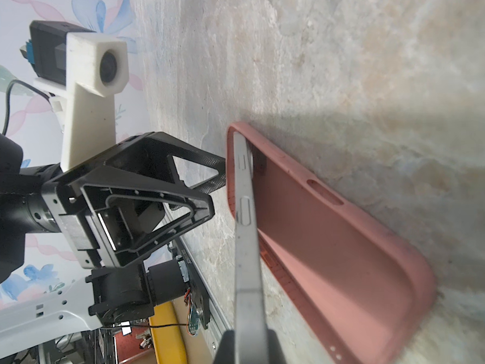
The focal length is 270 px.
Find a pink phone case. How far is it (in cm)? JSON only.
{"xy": [355, 277], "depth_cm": 11.8}
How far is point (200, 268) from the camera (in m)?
0.408
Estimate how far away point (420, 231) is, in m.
0.091
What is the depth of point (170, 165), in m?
0.229
